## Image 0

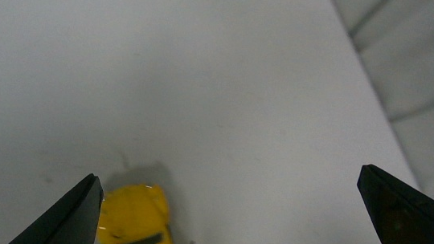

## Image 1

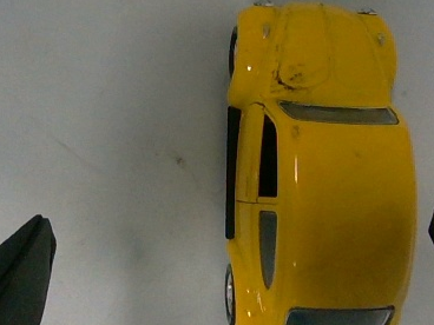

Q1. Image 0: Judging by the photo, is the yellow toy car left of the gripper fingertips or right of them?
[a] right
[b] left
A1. b

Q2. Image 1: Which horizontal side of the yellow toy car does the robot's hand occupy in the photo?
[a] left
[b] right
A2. a

